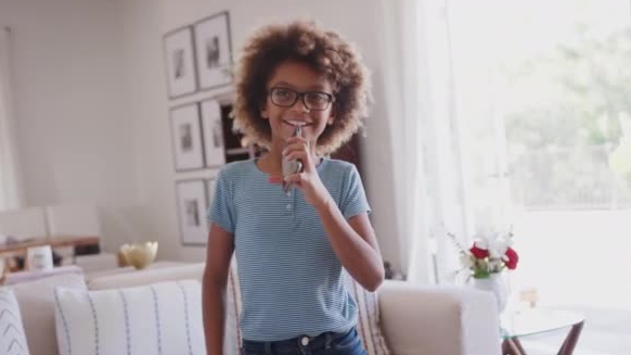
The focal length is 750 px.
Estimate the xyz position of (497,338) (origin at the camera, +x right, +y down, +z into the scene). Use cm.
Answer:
(59, 52, 243)

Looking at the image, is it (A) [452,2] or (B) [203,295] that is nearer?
(B) [203,295]

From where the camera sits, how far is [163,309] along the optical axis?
252 cm

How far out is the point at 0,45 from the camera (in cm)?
579

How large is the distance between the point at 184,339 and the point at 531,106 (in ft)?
20.0

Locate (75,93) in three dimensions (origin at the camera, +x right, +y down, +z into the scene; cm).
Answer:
(-199, -69, 623)

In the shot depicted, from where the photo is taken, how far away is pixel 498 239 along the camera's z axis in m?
2.65

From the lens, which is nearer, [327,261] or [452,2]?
[327,261]

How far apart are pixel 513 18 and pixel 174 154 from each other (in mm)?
3307

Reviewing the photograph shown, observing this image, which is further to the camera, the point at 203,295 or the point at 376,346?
the point at 376,346

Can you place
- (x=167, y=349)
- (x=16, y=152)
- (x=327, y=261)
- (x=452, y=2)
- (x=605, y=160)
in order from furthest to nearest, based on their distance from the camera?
1. (x=605, y=160)
2. (x=16, y=152)
3. (x=452, y=2)
4. (x=167, y=349)
5. (x=327, y=261)

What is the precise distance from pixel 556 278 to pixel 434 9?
2.77m

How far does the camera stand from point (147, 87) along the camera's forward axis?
618 cm

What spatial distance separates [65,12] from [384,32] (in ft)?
11.3

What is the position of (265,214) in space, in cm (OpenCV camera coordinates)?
(-8, 6, 124)

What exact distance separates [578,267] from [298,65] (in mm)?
5116

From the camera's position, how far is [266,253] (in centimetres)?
122

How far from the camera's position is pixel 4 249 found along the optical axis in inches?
187

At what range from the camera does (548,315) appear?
112 inches

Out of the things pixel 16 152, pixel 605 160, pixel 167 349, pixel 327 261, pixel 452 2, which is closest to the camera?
pixel 327 261

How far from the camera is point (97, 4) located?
6.37 metres

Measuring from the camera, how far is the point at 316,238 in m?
1.22

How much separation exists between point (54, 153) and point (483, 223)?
385 cm
